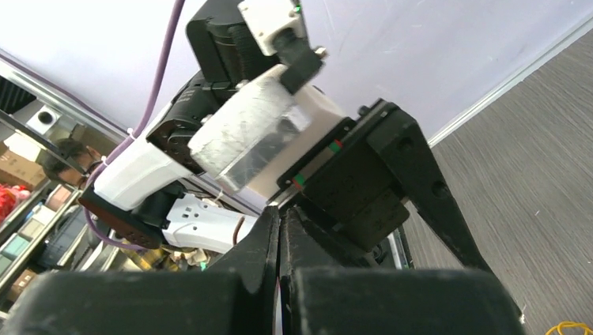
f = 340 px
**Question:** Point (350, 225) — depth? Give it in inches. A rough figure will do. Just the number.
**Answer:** 7

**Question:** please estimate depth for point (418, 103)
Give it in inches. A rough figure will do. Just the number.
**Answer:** 26

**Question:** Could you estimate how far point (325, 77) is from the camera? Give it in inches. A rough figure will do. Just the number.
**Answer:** 25

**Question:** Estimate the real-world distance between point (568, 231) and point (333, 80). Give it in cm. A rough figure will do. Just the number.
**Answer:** 42

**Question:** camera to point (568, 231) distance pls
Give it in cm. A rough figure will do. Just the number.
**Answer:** 36

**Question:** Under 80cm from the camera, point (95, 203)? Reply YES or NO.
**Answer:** YES.

